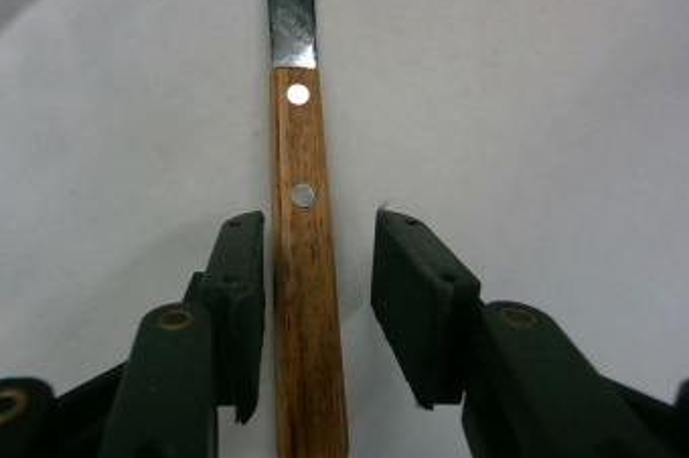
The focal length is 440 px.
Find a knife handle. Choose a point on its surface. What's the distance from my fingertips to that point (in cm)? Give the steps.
Where the fingertips would meet: pixel (320, 246), depth ≈ 11.4 cm
Knife handle: pixel (309, 363), depth ≈ 9.8 cm
Forward = object depth − fingertip depth = 9.8 − 11.4 = -1.6 cm
Right of the fingertips ≈ -0.4 cm
Down from the fingertips ≈ 2.5 cm
Straight-line distance = √(forward² + right² + down²) = √((-1.6)² + (-0.4)² + 2.5²) = 3.0 cm
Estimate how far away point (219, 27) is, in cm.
12.8
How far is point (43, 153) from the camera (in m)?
0.118
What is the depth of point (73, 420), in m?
0.061
